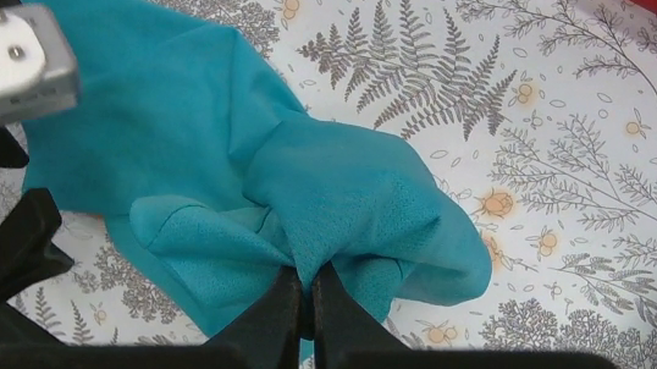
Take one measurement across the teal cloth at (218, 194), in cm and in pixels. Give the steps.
Real size ≈ 17.8 cm
Opposite edges: (159, 285), (288, 89)
Size in the image = √((288 - 159)² + (285 - 89)²) = 235 px
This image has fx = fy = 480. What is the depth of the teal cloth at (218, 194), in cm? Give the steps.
Distance from the camera = focal length × real size / size in the image = 480 × 17.8 / 235 = 36.4 cm
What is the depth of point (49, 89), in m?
0.205
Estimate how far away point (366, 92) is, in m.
0.354
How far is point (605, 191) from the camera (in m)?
0.338
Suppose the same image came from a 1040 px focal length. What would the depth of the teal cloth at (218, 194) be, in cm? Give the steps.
Distance from the camera = focal length × real size / size in the image = 1040 × 17.8 / 235 = 78.8 cm
